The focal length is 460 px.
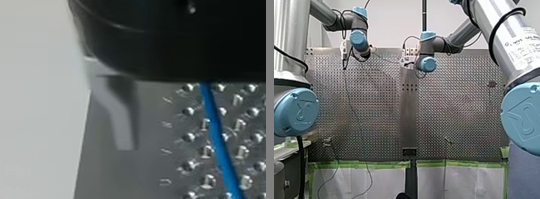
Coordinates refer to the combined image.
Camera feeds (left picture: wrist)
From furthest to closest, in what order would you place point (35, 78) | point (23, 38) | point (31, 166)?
point (23, 38), point (35, 78), point (31, 166)

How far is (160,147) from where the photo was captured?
266mm

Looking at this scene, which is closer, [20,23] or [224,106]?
[224,106]

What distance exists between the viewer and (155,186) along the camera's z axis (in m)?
0.250

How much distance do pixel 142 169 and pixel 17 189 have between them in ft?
0.286

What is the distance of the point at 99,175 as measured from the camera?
0.258 metres

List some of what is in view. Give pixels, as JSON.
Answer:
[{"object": "cable", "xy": [228, 178]}]

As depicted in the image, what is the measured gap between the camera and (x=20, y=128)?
328 millimetres

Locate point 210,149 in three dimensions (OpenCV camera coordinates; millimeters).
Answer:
(45, 29, 263)

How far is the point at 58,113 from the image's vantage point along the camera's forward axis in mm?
333

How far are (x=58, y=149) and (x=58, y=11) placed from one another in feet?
0.479

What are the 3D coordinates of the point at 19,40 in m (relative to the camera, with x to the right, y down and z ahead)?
(-0.091, -0.048, 0.388)

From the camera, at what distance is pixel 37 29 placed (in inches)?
15.55

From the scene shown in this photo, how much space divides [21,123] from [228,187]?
0.158 m

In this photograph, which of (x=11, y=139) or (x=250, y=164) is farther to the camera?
(x=11, y=139)

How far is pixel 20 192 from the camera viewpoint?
294 mm

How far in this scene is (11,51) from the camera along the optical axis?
14.94 inches

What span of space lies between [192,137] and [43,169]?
100 mm
